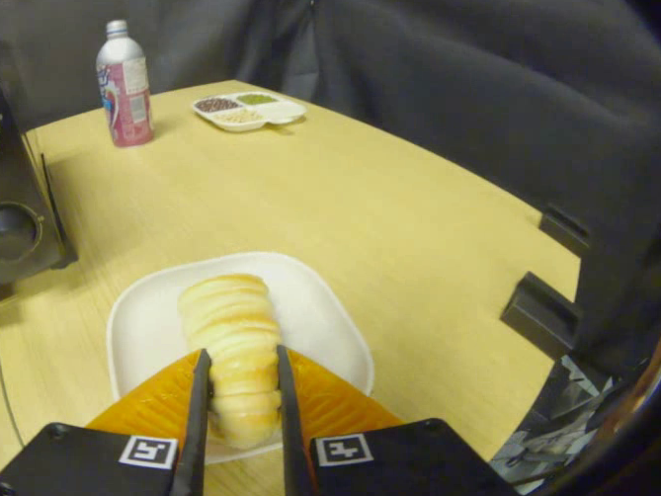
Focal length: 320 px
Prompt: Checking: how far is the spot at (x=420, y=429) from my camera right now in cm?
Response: 7.6cm

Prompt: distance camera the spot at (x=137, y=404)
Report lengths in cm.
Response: 8.3cm

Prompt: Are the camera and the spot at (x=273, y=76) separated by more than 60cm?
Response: yes

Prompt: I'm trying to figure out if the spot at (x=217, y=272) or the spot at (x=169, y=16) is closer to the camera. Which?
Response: the spot at (x=217, y=272)

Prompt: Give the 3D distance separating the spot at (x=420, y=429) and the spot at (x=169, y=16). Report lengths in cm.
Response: 76.5cm

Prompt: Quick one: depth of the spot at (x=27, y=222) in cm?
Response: 12.7cm

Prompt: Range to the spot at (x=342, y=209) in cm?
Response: 30.2cm

